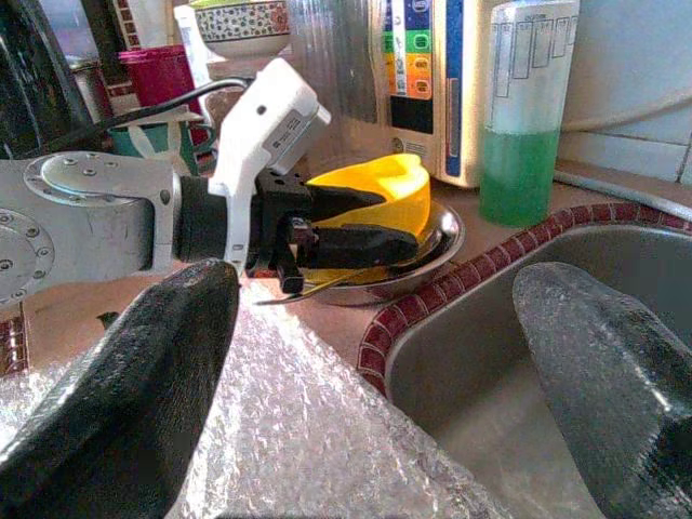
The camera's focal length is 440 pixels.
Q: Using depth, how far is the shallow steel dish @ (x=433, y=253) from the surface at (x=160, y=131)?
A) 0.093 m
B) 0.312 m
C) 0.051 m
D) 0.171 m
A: B
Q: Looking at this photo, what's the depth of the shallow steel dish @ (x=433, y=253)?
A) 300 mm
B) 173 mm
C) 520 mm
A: A
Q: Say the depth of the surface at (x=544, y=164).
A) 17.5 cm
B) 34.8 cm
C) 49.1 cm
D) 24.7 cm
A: B
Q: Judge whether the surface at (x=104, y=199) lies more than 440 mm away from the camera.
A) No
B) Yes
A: A
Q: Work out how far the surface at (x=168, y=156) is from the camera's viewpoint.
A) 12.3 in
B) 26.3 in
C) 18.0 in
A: C
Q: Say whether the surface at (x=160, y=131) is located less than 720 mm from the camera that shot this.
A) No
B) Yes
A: B
